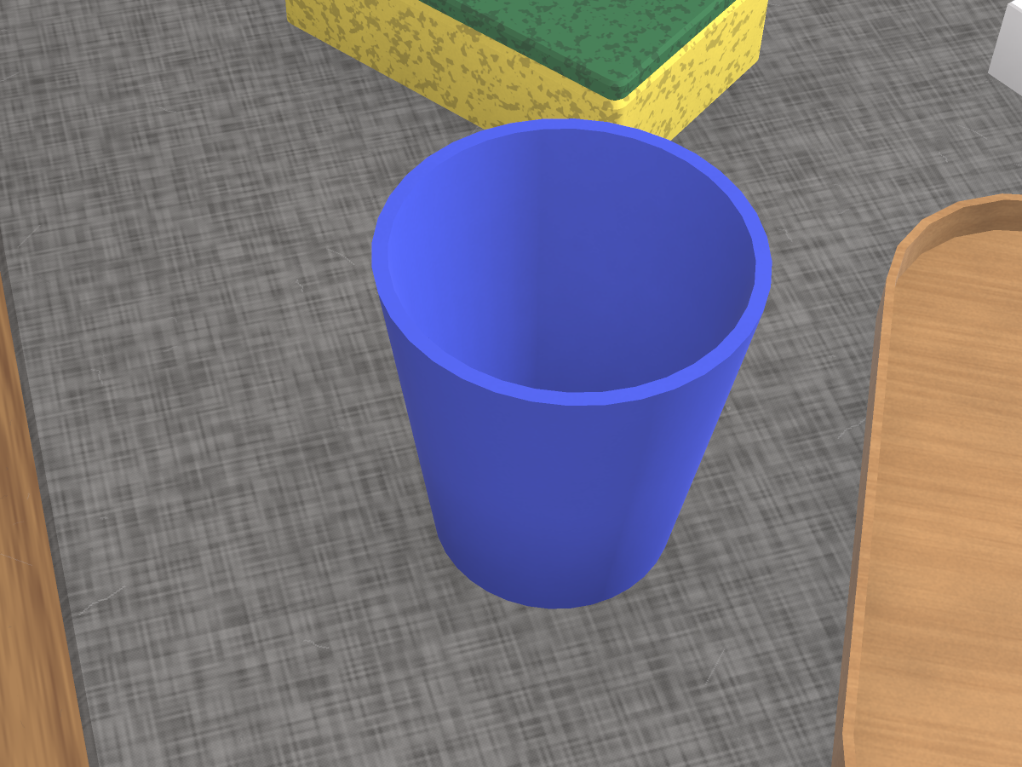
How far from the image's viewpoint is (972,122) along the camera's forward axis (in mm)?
489

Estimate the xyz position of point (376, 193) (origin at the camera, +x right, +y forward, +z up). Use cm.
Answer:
(-3.4, 46.5, 4.8)

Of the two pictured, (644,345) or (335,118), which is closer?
(644,345)

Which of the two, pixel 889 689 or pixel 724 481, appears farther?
pixel 724 481

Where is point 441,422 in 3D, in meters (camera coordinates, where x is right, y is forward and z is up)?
(-0.013, 0.341, -0.007)

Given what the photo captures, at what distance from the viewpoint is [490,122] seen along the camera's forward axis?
475mm

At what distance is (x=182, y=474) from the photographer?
1.332ft

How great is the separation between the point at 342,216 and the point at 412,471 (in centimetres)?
8.2

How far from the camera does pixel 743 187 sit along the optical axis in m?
0.470

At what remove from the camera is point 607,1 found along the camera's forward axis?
45.8 cm

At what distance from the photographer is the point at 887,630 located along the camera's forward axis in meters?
0.381

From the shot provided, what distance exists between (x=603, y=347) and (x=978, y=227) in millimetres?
116

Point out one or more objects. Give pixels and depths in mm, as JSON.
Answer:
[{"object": "cup", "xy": [569, 309], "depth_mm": 394}]

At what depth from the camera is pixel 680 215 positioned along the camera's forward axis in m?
0.367

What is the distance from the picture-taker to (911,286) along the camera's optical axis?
0.445 metres

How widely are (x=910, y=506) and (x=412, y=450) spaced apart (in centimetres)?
11.0

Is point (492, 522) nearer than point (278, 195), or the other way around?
point (492, 522)

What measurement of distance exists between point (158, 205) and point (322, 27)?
73 millimetres
